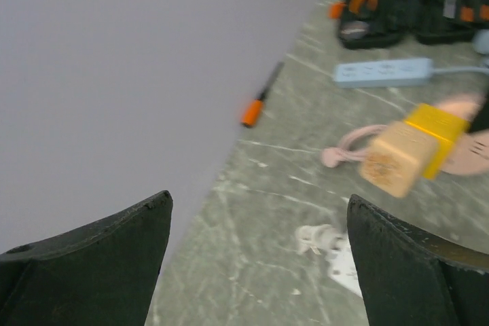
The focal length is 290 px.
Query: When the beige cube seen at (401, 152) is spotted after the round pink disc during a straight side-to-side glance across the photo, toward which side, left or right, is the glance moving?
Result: Left.
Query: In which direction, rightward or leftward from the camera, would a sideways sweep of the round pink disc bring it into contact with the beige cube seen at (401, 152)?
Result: Leftward.
